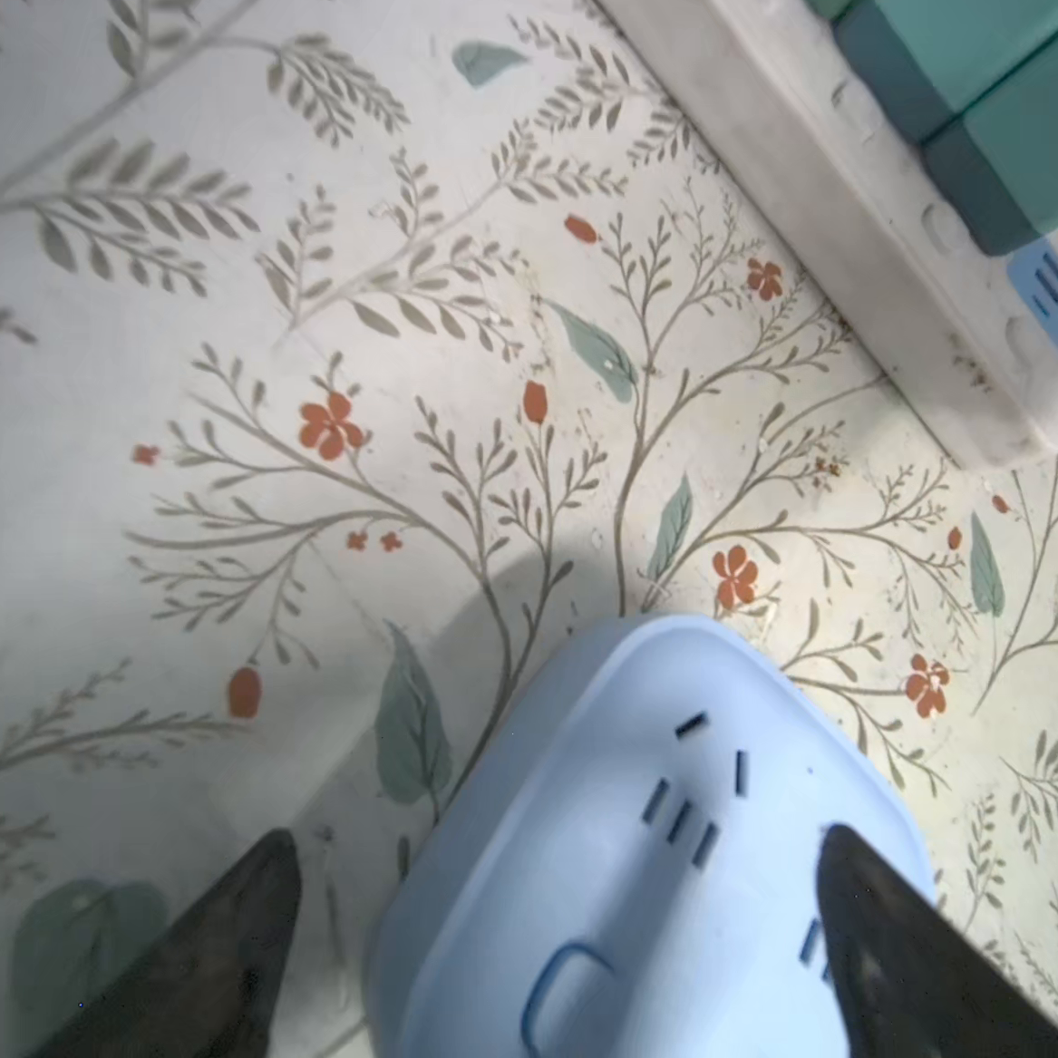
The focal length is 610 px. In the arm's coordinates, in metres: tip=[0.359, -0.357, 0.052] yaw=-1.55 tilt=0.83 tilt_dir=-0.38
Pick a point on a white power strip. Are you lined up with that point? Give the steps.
White power strip: pixel (987, 334)
Going straight down, the gripper lands at: (540, 860)
Error right in the picture ≈ 0.141 m
Error up in the picture ≈ 0.120 m
Picture right, in the arm's axes = (cos(yaw), sin(yaw)) = (cos(-1.55), sin(-1.55)) = (0.021, -1.000)
Picture up, in the arm's axes = (-sin(yaw), cos(yaw)) = (1.000, 0.021)
Move = error right × picture right + error up × picture up = 0.141 × (0.021, -1.000) + 0.120 × (1.000, 0.021) = (0.123, -0.138) m
Target = tip + move = (0.359, -0.357) + (0.123, -0.138) = (0.482, -0.495) m
Length of the move = √(0.123² + (-0.138)²) = 0.185 m
Lined up (within 0.02 m)? 0.185 ≥ 0.02, so no
